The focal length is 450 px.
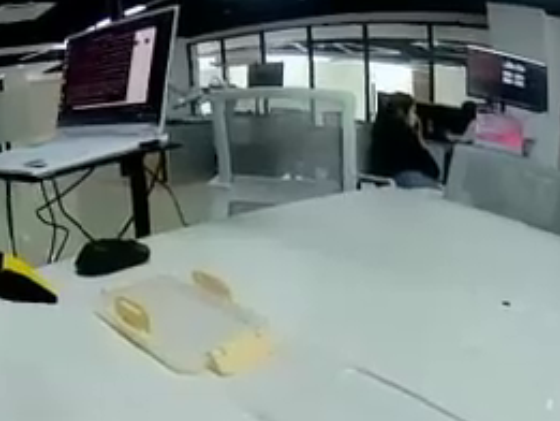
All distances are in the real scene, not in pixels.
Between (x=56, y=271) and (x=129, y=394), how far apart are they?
311 millimetres

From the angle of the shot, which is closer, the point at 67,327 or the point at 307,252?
the point at 67,327

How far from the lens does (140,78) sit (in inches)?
29.93

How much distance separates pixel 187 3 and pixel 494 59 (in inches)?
159.87

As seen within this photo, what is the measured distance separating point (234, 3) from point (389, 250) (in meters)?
5.34

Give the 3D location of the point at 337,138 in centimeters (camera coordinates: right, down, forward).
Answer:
(18.2, -22.3, 137.5)

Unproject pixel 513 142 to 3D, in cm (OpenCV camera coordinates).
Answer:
(153.8, -52.8, 267.0)

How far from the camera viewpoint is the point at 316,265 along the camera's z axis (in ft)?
1.95

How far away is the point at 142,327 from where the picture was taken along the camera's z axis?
0.37 meters

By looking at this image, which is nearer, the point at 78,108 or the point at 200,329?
the point at 200,329

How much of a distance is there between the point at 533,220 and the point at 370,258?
24.91 inches

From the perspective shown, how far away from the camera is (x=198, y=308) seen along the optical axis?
17.52 inches

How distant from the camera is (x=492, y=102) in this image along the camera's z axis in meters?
2.69

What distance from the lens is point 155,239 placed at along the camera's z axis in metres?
0.68

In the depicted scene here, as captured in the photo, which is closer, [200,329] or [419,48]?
[200,329]

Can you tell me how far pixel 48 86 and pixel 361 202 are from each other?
4.81 meters

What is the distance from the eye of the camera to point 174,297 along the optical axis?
47.0cm

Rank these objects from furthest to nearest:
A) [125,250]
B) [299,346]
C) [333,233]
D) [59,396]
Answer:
[333,233], [125,250], [299,346], [59,396]

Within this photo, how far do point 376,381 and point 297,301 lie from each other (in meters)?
0.15

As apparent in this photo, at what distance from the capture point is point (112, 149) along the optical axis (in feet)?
2.23

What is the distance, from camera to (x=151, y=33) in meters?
0.75

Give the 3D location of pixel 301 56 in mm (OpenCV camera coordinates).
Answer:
(348, -1877, 5330)

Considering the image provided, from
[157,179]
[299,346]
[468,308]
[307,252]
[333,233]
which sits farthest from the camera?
[157,179]
